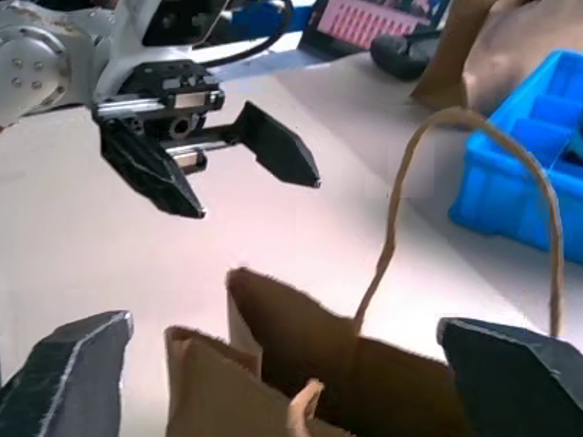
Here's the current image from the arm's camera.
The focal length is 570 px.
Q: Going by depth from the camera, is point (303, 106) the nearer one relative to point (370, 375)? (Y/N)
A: N
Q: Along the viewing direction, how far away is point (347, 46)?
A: Around 1129 mm
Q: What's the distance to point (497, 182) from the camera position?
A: Around 517 mm
